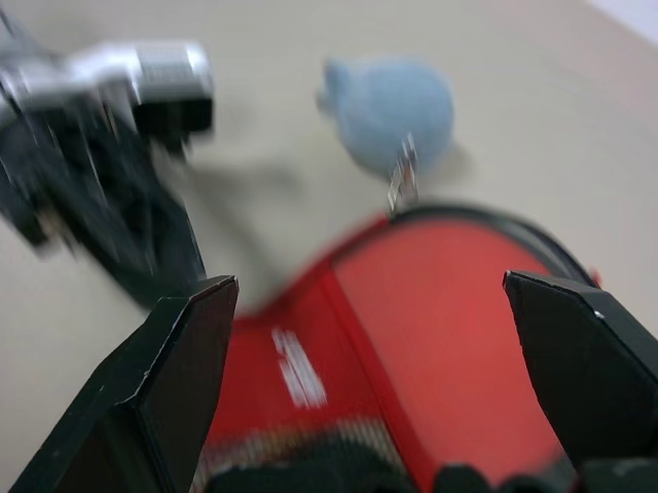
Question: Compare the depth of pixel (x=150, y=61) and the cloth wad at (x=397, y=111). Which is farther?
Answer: The more distant is the cloth wad at (x=397, y=111).

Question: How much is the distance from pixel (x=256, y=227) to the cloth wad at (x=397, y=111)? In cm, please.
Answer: Roughly 10.6 centimetres in a straight line.

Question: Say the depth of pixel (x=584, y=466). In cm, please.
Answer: Maybe 5.0 centimetres.

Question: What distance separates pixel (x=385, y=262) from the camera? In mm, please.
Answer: About 234 millimetres.

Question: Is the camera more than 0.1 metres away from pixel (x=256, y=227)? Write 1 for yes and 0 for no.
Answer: 1

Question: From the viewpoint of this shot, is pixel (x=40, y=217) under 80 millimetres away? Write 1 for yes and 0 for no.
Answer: 0

